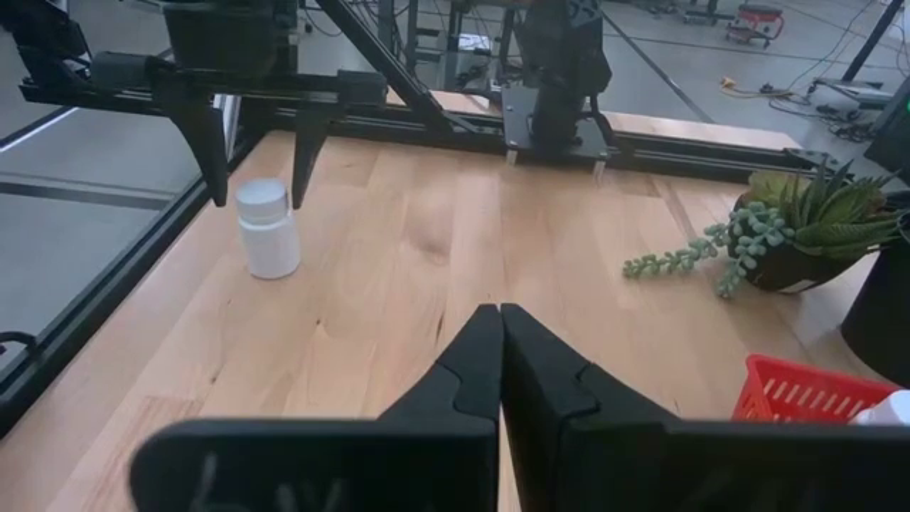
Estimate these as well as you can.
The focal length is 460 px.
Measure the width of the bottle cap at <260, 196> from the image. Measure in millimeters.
33 mm
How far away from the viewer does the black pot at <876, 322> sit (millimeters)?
342 mm
